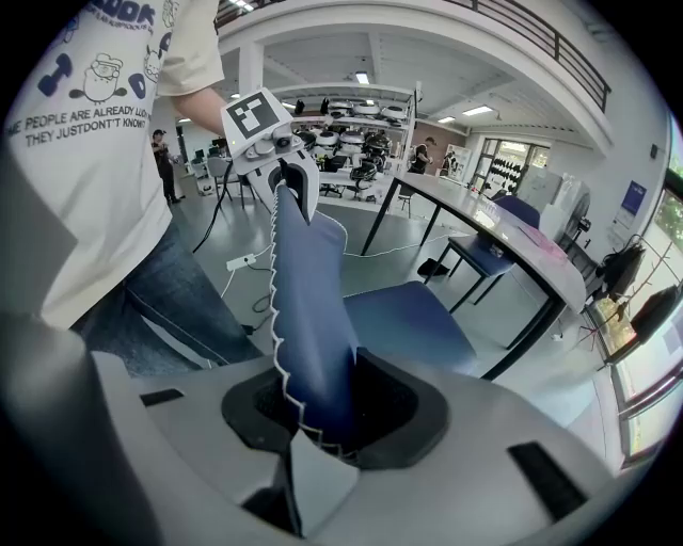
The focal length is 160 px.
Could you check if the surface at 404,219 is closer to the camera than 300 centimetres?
yep
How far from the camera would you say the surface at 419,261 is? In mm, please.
1495
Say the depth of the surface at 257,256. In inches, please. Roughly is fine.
54
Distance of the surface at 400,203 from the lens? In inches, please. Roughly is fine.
132
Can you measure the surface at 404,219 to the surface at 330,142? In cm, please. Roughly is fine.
149
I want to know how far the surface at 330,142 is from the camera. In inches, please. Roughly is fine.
71
